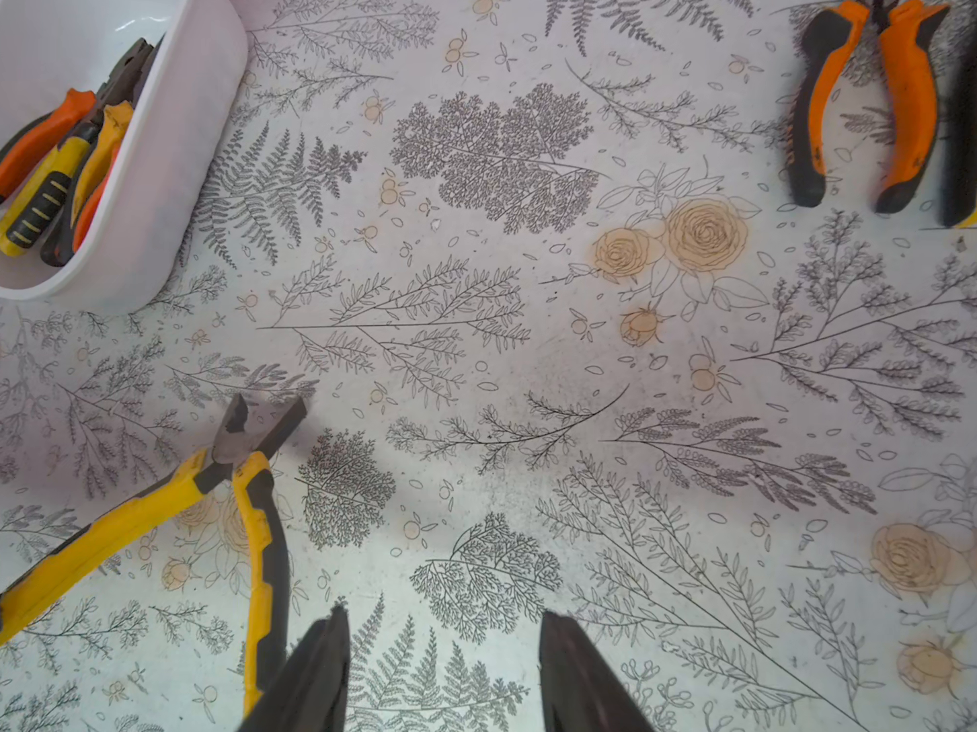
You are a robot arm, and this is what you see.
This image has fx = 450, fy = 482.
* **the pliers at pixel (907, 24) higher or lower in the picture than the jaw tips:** higher
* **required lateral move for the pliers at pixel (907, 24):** right
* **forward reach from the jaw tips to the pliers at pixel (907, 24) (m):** 0.199
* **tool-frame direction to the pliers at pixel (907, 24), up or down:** up
